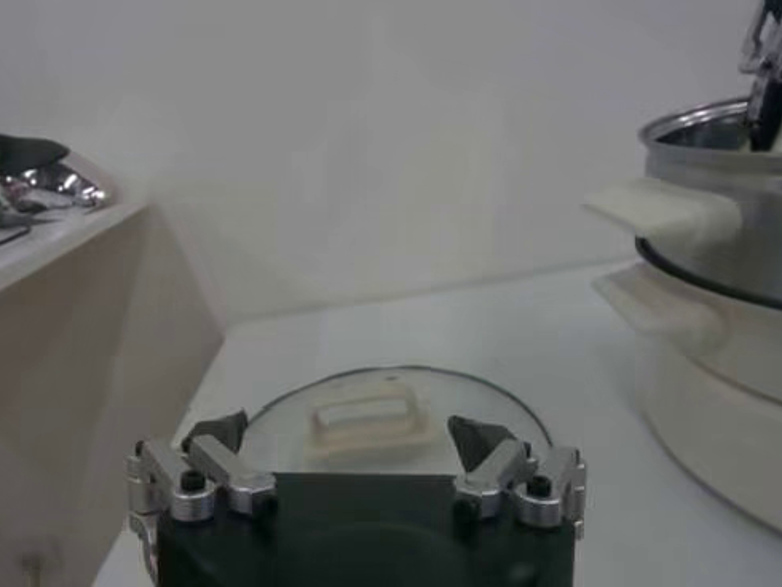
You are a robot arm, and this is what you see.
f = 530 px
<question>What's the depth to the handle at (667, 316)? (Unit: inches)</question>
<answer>It's roughly 11.5 in from the lens.</answer>
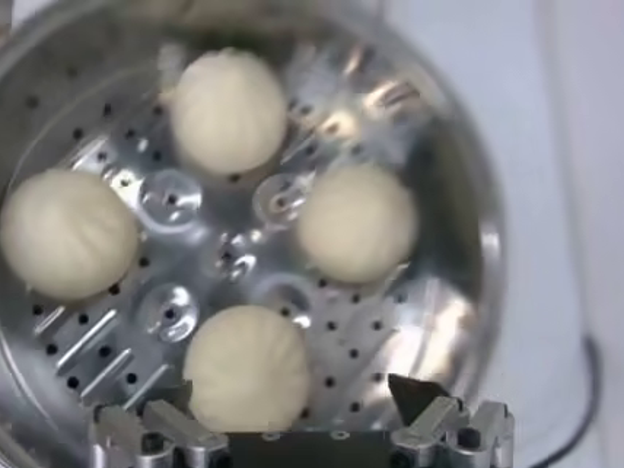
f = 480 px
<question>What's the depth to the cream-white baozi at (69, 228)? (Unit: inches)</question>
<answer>It's roughly 10.0 in from the lens.</answer>
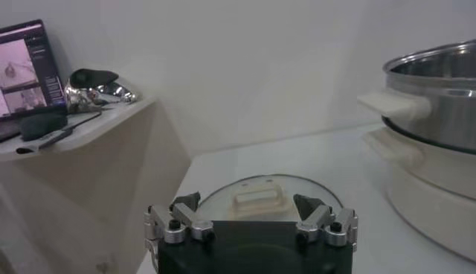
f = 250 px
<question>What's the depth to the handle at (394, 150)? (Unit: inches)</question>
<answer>It's roughly 12.0 in from the lens.</answer>
